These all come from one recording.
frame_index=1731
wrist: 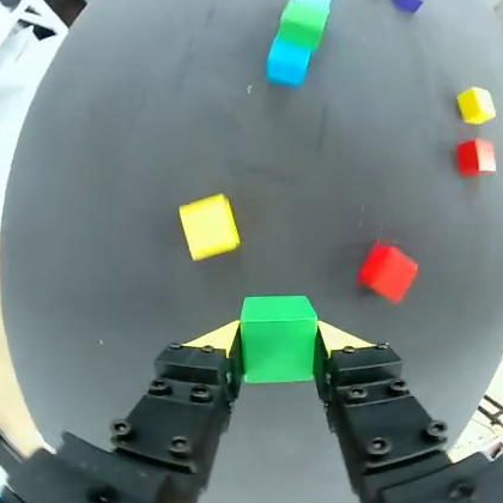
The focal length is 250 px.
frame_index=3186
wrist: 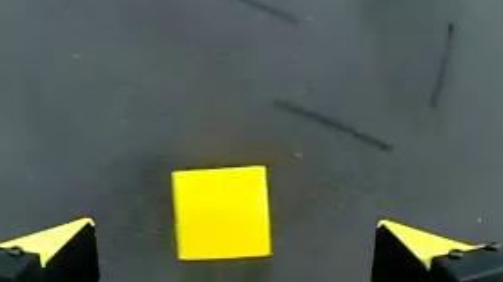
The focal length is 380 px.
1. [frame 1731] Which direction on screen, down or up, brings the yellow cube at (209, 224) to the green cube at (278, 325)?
down
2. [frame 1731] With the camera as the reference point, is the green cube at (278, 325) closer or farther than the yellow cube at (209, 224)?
closer
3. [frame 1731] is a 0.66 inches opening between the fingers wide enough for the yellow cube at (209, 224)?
Nope.
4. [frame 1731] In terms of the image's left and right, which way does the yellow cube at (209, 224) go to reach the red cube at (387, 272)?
right
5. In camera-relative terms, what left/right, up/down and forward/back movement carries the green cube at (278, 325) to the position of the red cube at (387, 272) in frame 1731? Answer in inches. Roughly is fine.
right 3, then up 0, then forward 3
